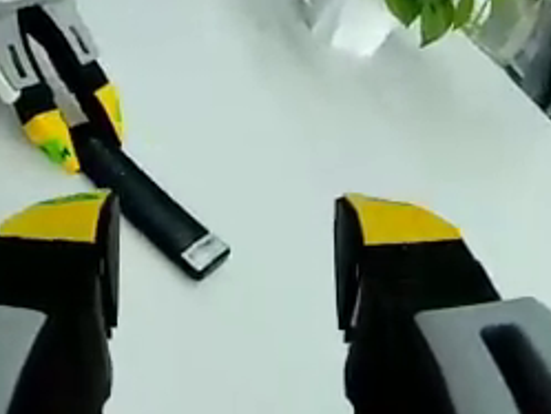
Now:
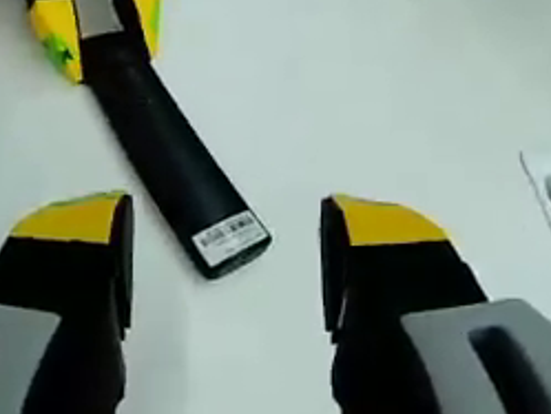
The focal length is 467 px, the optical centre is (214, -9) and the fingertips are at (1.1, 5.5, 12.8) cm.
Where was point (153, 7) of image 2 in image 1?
[116, 108]
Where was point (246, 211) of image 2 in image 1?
[209, 234]
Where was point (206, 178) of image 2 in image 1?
[177, 219]
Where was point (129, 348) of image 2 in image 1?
[115, 349]
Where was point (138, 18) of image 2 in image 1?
[107, 117]
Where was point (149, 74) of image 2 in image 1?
[118, 153]
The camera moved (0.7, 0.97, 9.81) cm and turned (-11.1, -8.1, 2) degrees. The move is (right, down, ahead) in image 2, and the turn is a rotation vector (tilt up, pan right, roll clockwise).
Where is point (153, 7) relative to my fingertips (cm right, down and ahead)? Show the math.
In image 1: (116, 108)
Lens distortion: too large to triangulate
Depth by eye ≈ 27.2 cm
Right of the camera = (x − centre x) × depth ÷ focal length = (153 − 214) × 27.2 ÷ 467 = -3.6 cm
Down from the camera = (y − centre y) × depth ÷ focal length = (7 − (-9)) × 27.2 ÷ 467 = 0.9 cm
Offset = (right, down, depth) − fingertips = (-3.6, 0.9, 27.2) − (1.1, 5.5, 12.8) = (-4.7, -4.6, 14.4) cm
Between the fingers? no
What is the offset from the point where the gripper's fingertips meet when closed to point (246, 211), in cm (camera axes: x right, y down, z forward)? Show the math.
In image 1: (209, 234)
Lens distortion: too large to triangulate
Depth by eye ≈ 19.6 cm
Right of the camera ≈ 1.4 cm
Down from the camera ≈ 10.0 cm
Offset = (right, down, depth) − fingertips = (1.4, 10.0, 19.6) − (1.1, 5.5, 12.8) = (0.3, 4.5, 6.8) cm
Between the fingers? no
